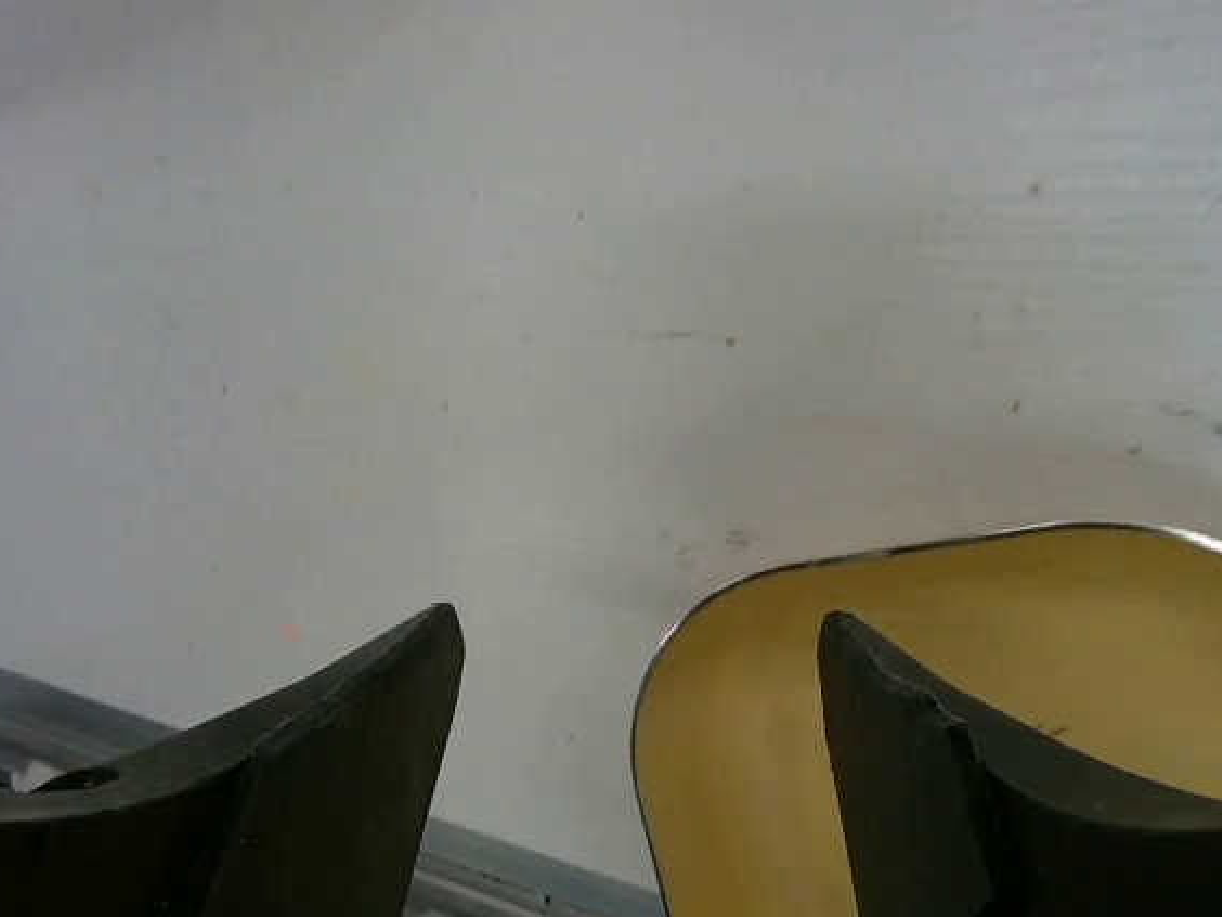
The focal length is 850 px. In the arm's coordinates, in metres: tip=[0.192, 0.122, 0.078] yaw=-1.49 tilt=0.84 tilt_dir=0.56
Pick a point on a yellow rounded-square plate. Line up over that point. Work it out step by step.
Yellow rounded-square plate: pixel (1158, 649)
Going straight down, the gripper lands at: (769, 563)
Gap right in the picture ~ 0.085 m
Gap up in the picture ~ -0.009 m
Picture right, in the arm's axes = (cos(yaw), sin(yaw)) = (cos(-1.49), sin(-1.49)) = (0.081, -0.997)
Picture up, in the arm's axes = (-sin(yaw), cos(yaw)) = (0.997, 0.081)
Move = gap right * picture right + gap up * picture up = 0.085 * (0.081, -0.997) + (-0.009) * (0.997, 0.081) = (-0.002, -0.085) m
New position = tip + move = (0.192, 0.122) + (-0.002, -0.085) = (0.190, 0.037) m
Length of the move = sqrt((-0.002)**2 + (-0.085)**2) = 0.085 m
Lined up to begin with (within 0.02 m)? 0.085 >= 0.02, so no
